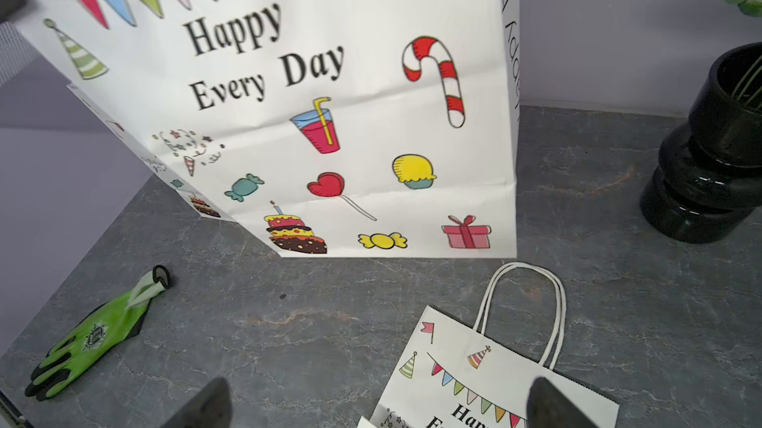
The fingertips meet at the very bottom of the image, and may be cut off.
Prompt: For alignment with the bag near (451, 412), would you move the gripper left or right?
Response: Right.

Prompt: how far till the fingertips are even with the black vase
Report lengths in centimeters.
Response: Around 22.6 cm.

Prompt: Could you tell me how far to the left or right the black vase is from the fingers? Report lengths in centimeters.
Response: Right: 31.1 cm.

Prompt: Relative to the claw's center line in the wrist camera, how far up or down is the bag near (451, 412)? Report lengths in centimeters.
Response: Down: 25.5 cm.

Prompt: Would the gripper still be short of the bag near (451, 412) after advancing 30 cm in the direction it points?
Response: No.

